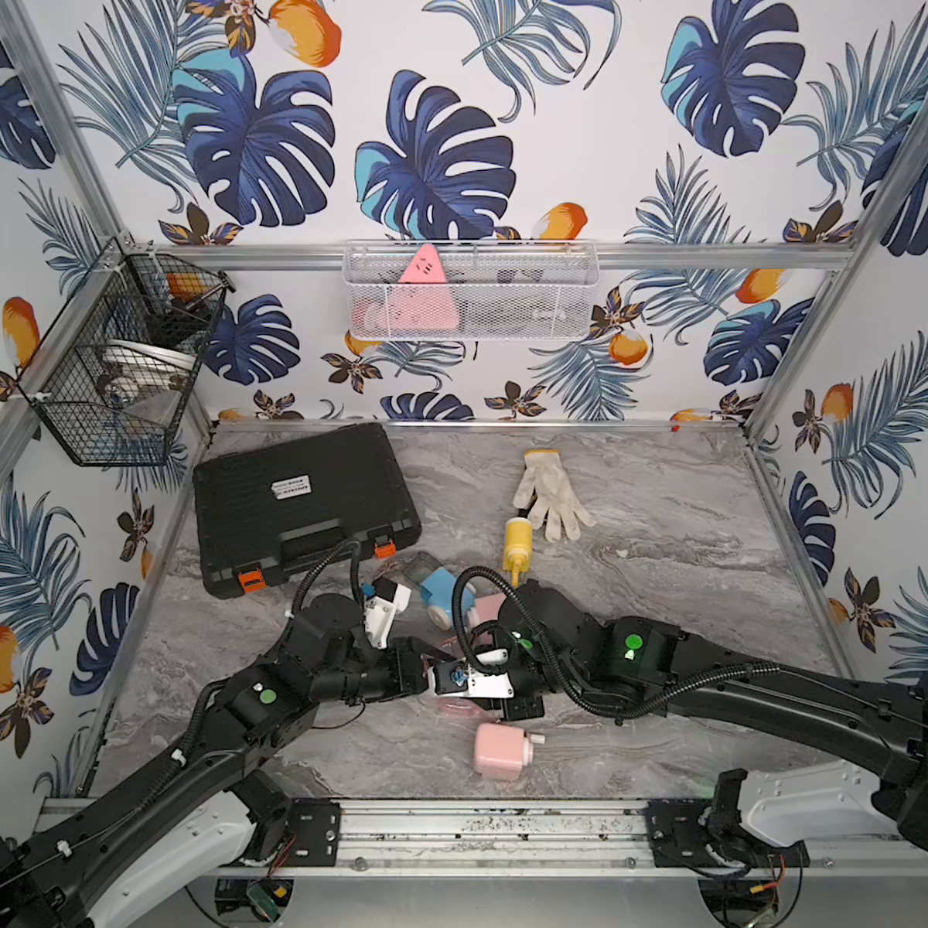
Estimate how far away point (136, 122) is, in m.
0.81
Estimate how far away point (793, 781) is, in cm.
59.6
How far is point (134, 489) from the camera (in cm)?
102.7
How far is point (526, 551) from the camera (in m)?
0.96
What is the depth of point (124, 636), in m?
0.98
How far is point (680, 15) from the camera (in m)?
0.72
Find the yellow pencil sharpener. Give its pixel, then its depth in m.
(518, 552), 0.958 m
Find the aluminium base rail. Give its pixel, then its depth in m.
(574, 838), 0.773 m
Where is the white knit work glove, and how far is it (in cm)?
(556, 503), 108.2 cm
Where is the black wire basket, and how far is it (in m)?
(118, 384), 0.844 m
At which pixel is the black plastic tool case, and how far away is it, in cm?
(267, 510), 101.5 cm
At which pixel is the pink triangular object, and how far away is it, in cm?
(422, 299), 92.3 cm
